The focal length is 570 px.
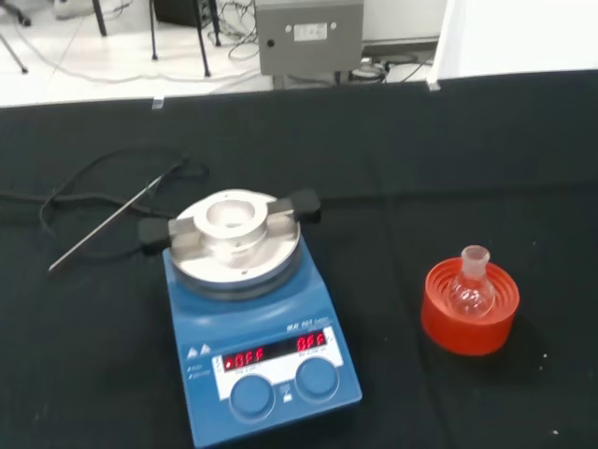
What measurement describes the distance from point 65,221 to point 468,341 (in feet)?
1.769

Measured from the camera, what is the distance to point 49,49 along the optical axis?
117.21 inches

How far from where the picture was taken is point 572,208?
775 mm

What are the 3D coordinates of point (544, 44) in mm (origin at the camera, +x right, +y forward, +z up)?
(625, 1486, 467)

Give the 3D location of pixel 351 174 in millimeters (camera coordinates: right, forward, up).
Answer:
(74, 844, 76)

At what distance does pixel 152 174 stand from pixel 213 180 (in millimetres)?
94

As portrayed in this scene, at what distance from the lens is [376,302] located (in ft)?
2.152

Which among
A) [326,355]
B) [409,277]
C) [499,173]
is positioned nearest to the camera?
[326,355]

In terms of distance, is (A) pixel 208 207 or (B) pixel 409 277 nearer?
(A) pixel 208 207

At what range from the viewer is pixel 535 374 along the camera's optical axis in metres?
0.579

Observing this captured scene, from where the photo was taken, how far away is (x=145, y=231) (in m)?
0.588

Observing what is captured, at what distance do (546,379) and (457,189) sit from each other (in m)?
0.314

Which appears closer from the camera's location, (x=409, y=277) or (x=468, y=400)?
(x=468, y=400)

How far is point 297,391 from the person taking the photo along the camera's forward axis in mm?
531

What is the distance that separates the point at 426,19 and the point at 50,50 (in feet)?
6.255

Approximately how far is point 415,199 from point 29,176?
0.569 m

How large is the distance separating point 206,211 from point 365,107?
0.487 m

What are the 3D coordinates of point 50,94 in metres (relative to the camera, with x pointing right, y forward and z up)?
(-1.132, 2.600, 0.589)

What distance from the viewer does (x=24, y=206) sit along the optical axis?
80.3cm

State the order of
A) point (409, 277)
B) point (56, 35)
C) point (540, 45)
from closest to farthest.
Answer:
point (409, 277) → point (540, 45) → point (56, 35)

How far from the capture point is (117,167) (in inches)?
34.28

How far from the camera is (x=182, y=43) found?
2.995m

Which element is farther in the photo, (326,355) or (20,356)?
(20,356)
